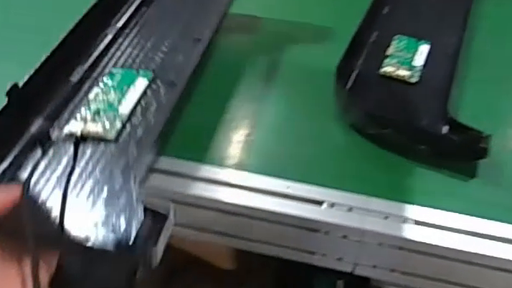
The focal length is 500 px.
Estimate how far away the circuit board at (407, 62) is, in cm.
67.9
